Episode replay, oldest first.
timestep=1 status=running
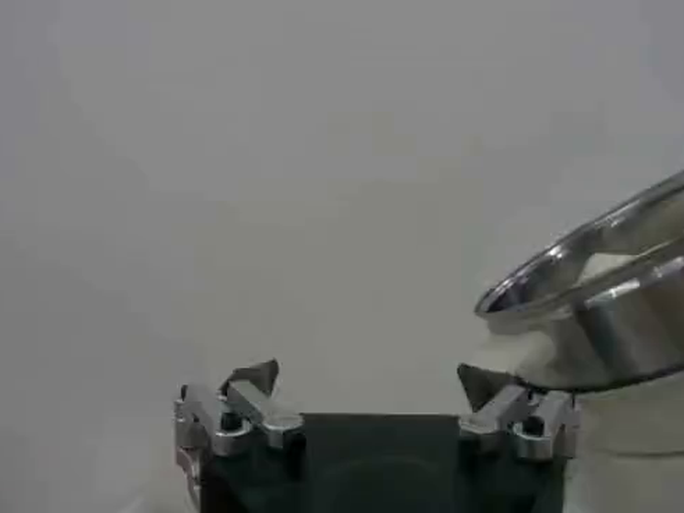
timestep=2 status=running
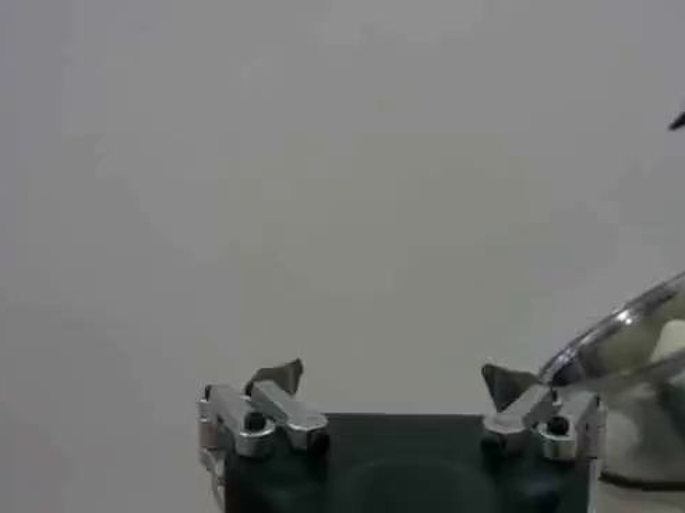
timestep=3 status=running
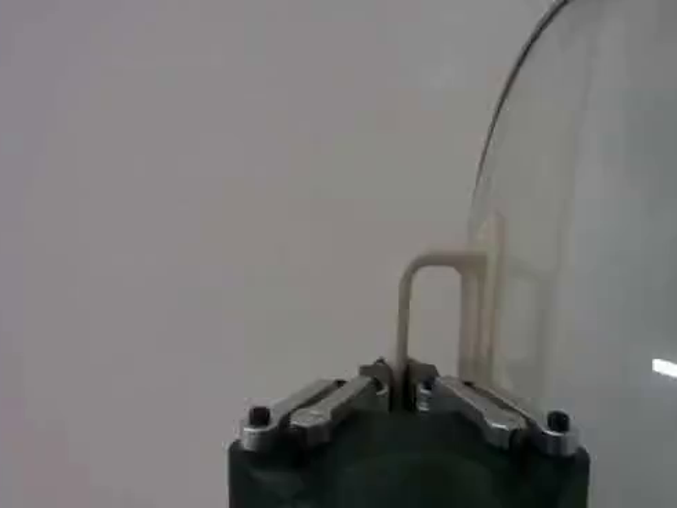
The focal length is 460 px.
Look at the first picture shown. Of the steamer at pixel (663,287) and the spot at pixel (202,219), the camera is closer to the steamer at pixel (663,287).
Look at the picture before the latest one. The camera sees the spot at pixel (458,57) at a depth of 68.8 cm.
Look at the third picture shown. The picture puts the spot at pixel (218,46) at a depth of 52.4 cm.
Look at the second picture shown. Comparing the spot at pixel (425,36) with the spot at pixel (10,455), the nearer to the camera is the spot at pixel (10,455).
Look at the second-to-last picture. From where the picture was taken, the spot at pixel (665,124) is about 67.1 cm away.
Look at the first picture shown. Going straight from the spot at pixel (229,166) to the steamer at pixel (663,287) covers 52.0 cm.
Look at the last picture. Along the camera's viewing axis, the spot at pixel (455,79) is 47.8 cm out.
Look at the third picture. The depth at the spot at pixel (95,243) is 55.8 cm.
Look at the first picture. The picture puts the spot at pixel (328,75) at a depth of 65.4 cm.
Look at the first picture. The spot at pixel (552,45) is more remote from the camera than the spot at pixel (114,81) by 9.8 cm.
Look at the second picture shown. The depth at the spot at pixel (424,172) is 64.8 cm.
